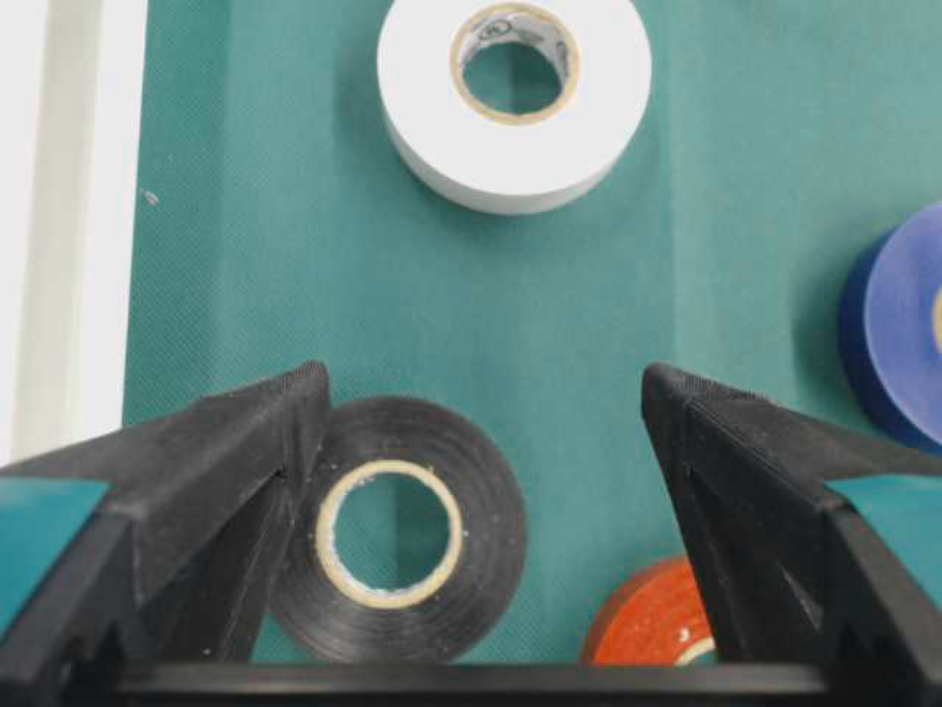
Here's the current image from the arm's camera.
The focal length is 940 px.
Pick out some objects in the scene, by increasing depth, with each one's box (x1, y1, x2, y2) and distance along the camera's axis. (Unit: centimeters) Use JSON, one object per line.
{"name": "black tape roll", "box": [272, 398, 525, 663], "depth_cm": 23.3}
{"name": "red tape roll", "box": [581, 557, 715, 666], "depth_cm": 23.5}
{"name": "blue tape roll", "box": [839, 202, 942, 452], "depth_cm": 25.3}
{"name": "white tape roll", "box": [378, 0, 652, 215], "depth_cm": 25.4}

